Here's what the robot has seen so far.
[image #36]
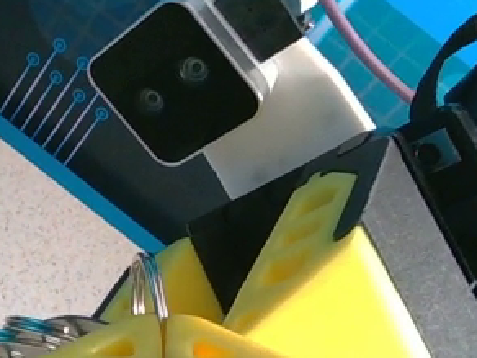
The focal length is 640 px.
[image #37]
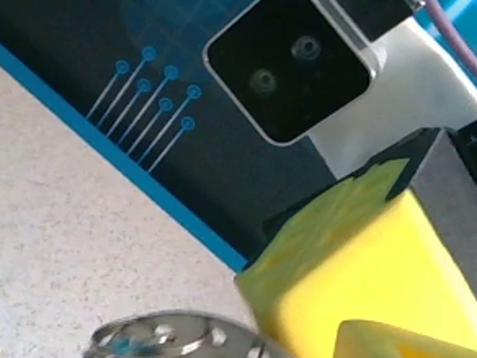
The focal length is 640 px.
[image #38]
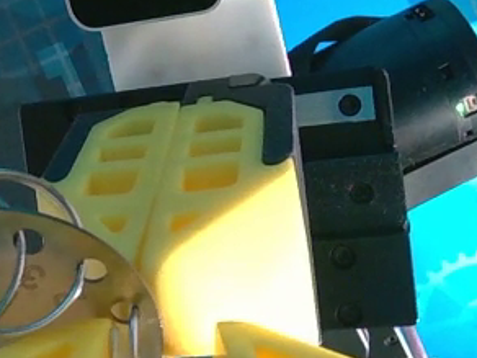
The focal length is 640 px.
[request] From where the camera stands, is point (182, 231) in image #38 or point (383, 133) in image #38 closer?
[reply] Point (182, 231) in image #38
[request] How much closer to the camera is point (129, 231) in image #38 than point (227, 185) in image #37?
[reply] 715 mm
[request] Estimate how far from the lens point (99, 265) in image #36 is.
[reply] 730 mm
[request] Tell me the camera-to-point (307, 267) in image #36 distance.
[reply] 116 mm
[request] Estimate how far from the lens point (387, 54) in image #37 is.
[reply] 197 mm
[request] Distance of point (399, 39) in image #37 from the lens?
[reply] 194 mm
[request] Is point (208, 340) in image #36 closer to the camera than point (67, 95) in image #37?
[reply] Yep
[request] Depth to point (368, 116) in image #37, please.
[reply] 204 mm
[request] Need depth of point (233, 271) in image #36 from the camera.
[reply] 180 mm
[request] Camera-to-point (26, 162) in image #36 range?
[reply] 767 mm
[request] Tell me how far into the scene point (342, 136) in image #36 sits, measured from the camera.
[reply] 189 mm
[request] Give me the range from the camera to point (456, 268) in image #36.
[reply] 138 mm
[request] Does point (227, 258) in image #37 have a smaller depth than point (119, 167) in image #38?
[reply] Nope
